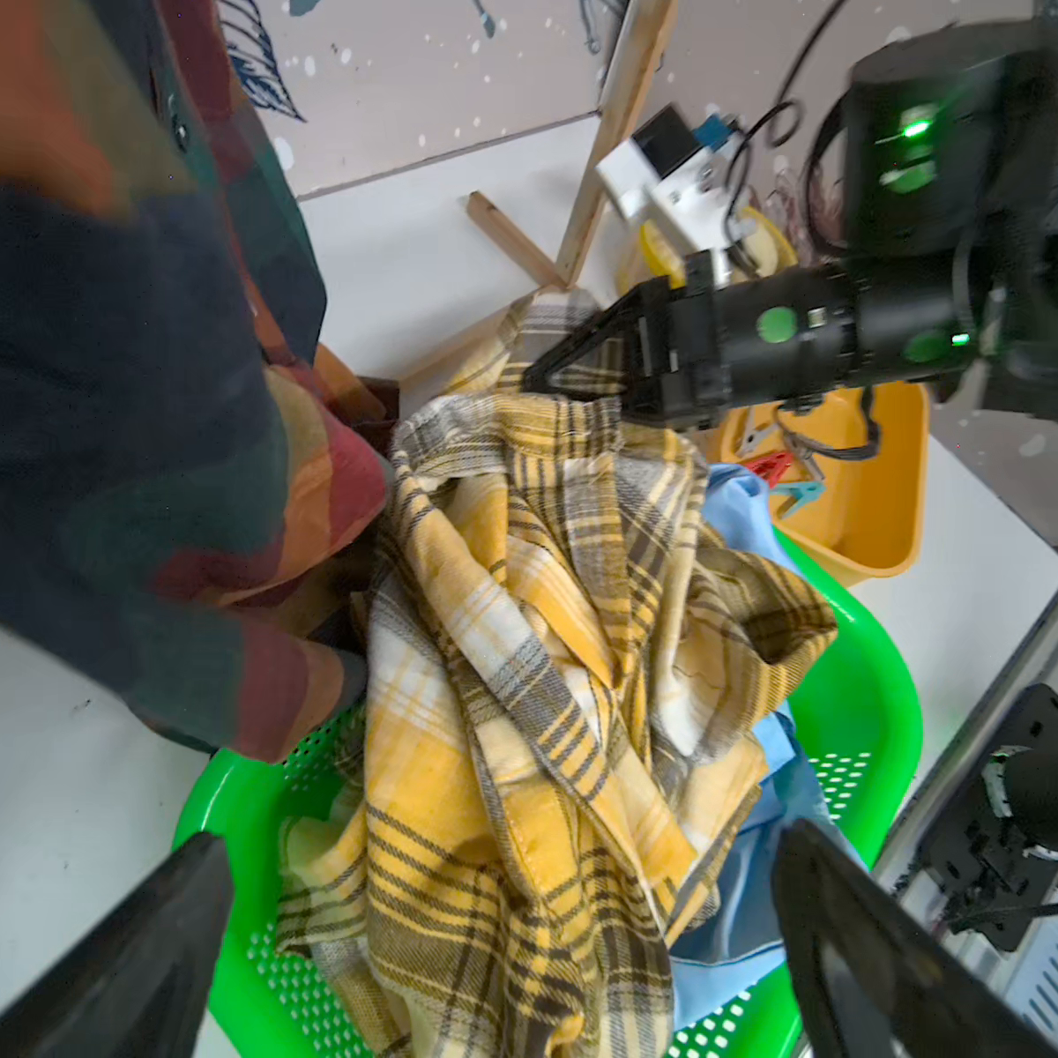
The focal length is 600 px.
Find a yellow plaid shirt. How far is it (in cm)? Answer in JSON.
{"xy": [585, 648], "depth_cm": 26.2}
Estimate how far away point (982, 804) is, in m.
0.425
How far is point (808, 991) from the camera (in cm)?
8.3
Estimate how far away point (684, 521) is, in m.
0.305
